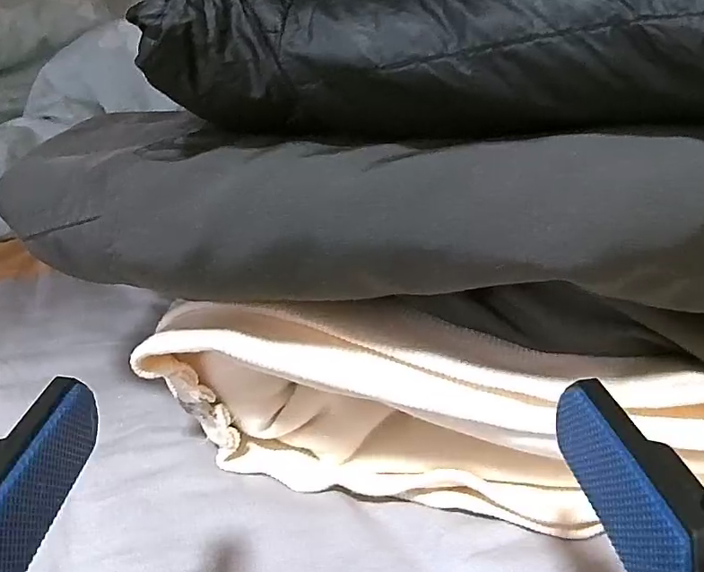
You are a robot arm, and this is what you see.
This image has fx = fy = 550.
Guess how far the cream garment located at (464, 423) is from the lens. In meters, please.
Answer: Around 0.152 meters.
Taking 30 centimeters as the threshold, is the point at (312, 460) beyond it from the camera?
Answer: No.
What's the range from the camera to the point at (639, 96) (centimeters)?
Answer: Around 11.9 centimeters.
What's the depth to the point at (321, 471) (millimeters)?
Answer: Around 194 millimeters.
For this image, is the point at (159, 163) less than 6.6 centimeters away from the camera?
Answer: No.
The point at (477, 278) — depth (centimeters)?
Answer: Around 12.9 centimeters.
